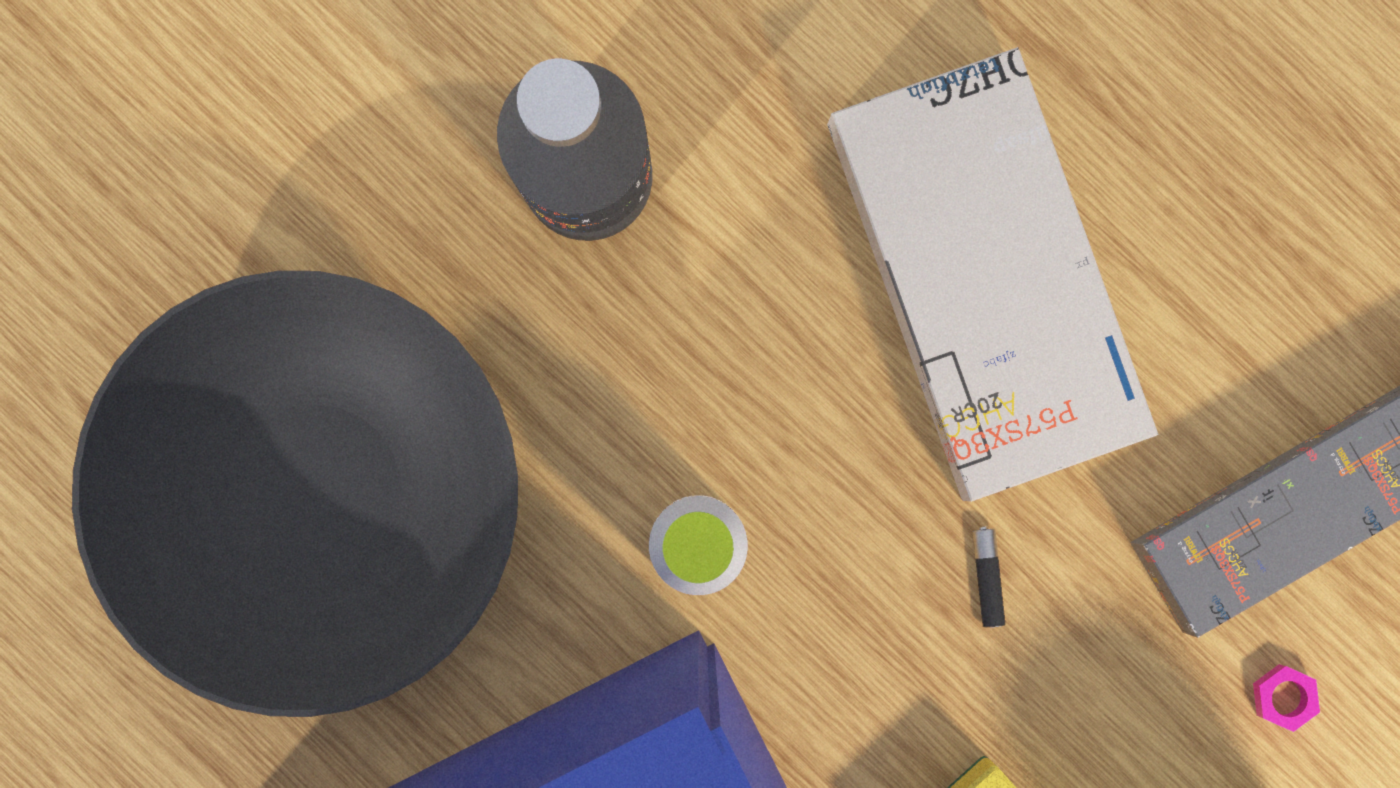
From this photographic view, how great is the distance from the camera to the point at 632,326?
3.703ft

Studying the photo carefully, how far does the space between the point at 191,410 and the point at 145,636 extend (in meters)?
0.11

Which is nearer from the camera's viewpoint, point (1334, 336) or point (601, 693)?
point (601, 693)

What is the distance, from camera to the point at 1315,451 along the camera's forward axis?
42.94 inches

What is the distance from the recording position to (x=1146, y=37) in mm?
1133

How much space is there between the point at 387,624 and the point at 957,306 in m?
0.29

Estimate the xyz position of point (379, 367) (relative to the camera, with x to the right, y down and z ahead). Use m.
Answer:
(-0.144, -0.012, 1.115)

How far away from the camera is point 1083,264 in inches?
42.96

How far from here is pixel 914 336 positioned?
1090 millimetres

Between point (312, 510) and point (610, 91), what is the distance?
0.27 meters

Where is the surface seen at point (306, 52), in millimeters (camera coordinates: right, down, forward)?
(-180, -156, 1133)

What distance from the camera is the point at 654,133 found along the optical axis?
3.712 ft

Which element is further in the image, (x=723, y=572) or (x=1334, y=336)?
(x=1334, y=336)

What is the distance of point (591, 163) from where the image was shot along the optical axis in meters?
0.96

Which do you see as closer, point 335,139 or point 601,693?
point 601,693

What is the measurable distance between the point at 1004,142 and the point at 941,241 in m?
0.05

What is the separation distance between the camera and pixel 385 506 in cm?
112.2
